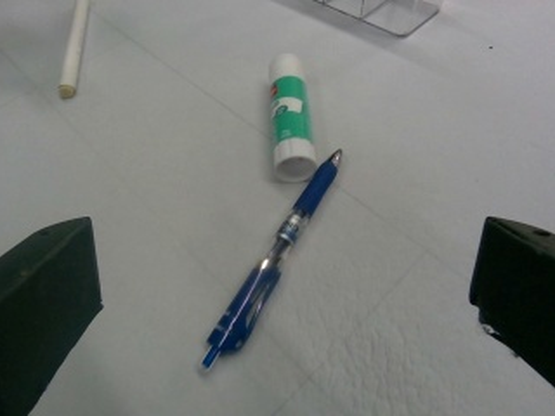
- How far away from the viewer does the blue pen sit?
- 19.7 centimetres
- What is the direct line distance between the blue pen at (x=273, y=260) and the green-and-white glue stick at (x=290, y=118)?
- 9.0 centimetres
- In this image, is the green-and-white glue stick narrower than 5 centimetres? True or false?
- true
